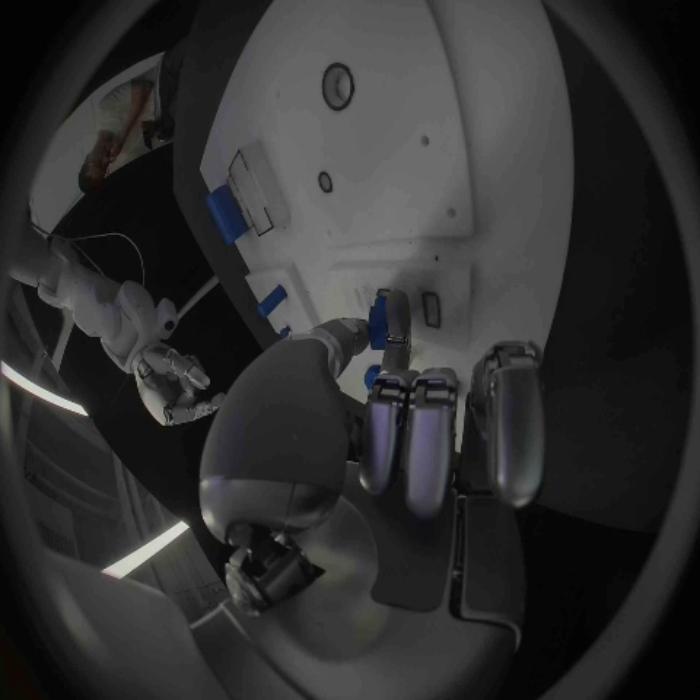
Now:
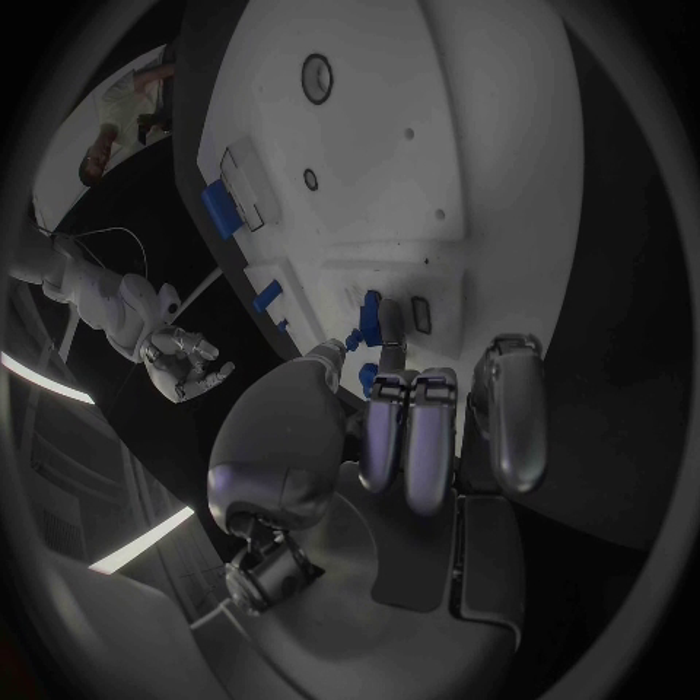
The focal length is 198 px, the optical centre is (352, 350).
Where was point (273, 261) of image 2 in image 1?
[277, 267]
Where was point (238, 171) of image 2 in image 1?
[249, 173]
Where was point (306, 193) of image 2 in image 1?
[320, 195]
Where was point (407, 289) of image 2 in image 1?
[418, 285]
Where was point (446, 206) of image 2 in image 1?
[457, 205]
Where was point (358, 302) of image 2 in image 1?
[367, 302]
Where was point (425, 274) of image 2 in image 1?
[435, 271]
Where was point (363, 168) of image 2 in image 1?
[380, 171]
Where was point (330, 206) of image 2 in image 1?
[344, 207]
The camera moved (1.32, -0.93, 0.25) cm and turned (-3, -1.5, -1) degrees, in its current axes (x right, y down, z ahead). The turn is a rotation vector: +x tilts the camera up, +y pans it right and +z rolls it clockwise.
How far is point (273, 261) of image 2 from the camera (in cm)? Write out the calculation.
Same point in image 1: (277, 267)
Lens distortion: too large to triangulate
Depth ≈ 22.5 cm
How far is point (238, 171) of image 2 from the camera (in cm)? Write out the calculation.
Same point in image 1: (249, 173)
Lens distortion: too large to triangulate
Depth ≈ 12.9 cm
